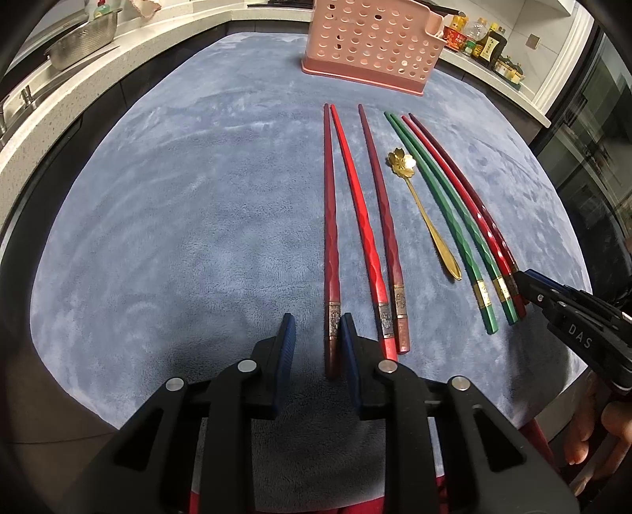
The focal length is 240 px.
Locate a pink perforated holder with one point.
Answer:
(371, 43)

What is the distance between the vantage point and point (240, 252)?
0.134 meters

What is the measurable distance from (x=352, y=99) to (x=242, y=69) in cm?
16.2

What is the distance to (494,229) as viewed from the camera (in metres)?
0.176

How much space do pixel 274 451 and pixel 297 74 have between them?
37.1 cm

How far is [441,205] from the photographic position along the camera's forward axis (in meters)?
0.175

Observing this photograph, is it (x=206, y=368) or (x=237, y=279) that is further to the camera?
(x=237, y=279)

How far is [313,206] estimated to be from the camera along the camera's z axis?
0.155m

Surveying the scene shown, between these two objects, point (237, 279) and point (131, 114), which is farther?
point (131, 114)

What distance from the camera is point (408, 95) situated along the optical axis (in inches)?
10.85

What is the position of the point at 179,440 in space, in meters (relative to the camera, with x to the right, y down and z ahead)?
(-0.036, 0.048, 0.043)

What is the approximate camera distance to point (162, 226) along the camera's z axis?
13.3 cm

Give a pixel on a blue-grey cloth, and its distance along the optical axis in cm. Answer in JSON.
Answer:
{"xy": [189, 206], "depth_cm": 14.2}

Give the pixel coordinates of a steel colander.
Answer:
(82, 40)

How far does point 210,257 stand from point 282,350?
74 millimetres

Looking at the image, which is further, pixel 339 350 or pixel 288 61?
pixel 288 61

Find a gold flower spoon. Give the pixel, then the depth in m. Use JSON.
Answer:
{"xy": [422, 206], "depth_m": 0.173}

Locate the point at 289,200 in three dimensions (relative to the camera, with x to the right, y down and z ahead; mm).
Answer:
(-18, -37, 155)

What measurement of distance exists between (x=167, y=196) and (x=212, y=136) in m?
0.069

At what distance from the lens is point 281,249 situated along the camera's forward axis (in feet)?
0.456

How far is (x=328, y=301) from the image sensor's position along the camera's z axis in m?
0.129
